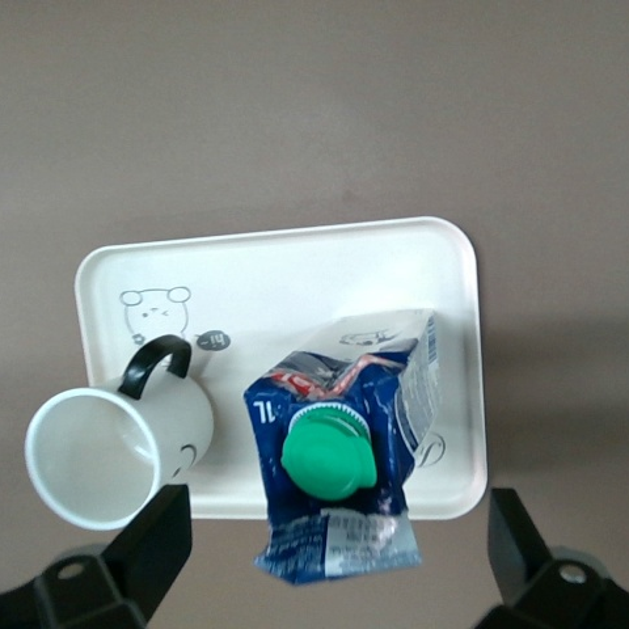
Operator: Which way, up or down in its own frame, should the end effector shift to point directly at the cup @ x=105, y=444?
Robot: down
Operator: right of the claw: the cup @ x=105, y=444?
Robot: No
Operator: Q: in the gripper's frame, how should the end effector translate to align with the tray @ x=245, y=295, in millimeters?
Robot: 87 to the left and 50 up
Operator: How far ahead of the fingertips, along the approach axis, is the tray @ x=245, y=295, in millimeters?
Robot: 229
